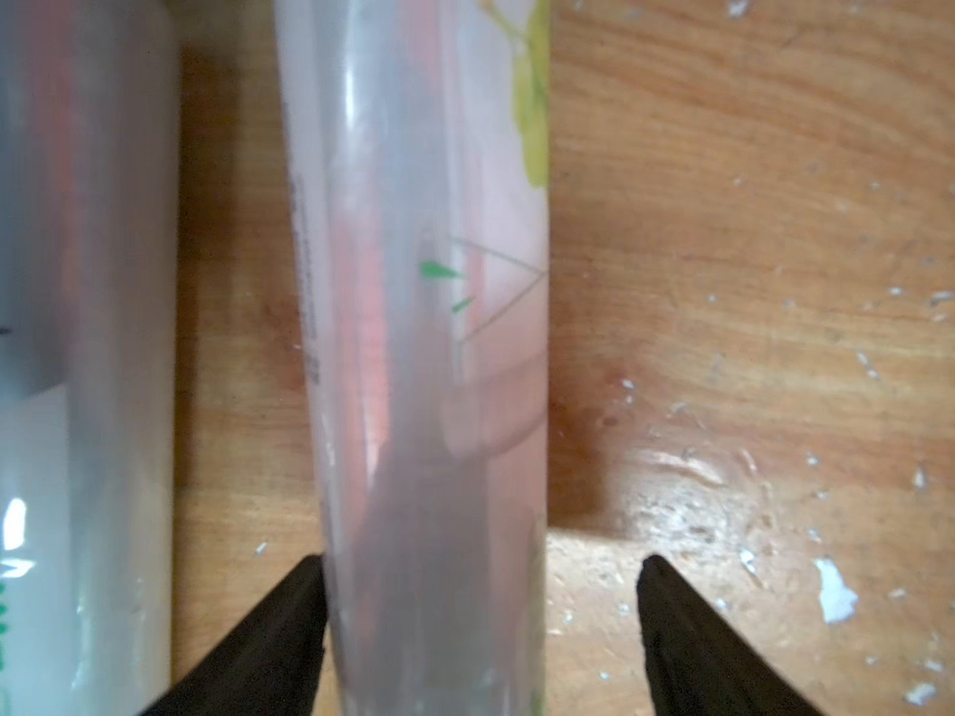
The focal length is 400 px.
[request] What left-right shift would put the TCP in line with the plastic-wrap roll @ (39, 85)?
[reply] left 7.5 centimeters
[request] Which vertical adjustment, up or down in the camera picture, aims the jaws straight at the plastic-wrap roll @ (39, 85)?
[reply] up
[request] How much does the wrist need to advance for the fingertips to be even with the plastic-wrap roll @ (39, 85)?
[reply] 1.8 centimeters
